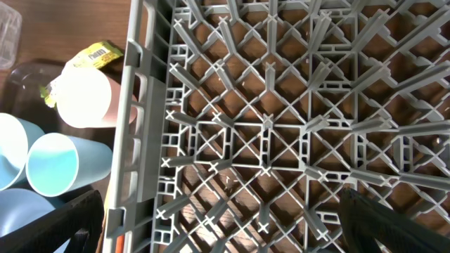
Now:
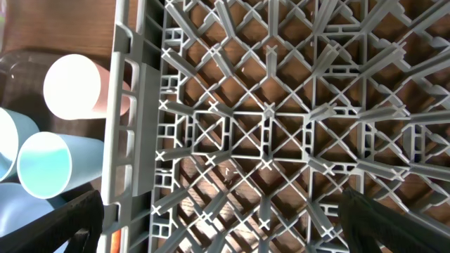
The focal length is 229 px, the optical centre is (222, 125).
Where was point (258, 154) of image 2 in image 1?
[257, 163]
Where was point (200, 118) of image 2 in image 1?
[203, 128]
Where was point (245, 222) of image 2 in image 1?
[244, 228]
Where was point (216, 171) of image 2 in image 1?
[217, 179]
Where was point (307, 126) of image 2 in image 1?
[303, 137]
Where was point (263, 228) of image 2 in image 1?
[262, 233]
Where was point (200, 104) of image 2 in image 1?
[202, 115]
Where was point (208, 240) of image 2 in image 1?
[208, 247]
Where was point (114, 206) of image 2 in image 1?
[119, 211]
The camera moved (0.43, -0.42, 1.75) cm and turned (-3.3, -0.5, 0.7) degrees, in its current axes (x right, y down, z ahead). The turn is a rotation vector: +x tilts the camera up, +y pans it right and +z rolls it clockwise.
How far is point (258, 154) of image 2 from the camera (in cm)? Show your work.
In image 1: (257, 163)
Lens distortion: small
With the camera's turn undone = (257, 163) rotated by (3.3, 0.5, -0.7) degrees = (259, 149)
Parallax in y = 149 - 154 = -5 px, too small to triangulate
Depth ≈ 29.0 cm
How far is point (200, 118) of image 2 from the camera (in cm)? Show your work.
In image 1: (203, 128)
Lens distortion: small
With the camera's turn undone = (203, 128) rotated by (3.3, 0.5, -0.7) degrees = (205, 115)
Parallax in x = 205 - 200 = 5 px, too small to triangulate
Depth ≈ 30.7 cm
